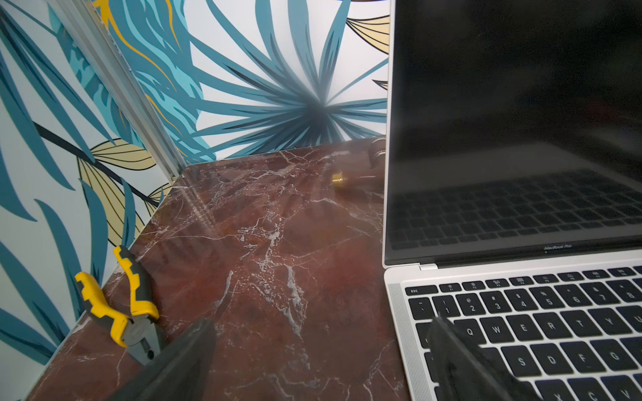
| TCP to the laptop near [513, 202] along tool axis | 84 millimeters |
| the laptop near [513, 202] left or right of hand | right |
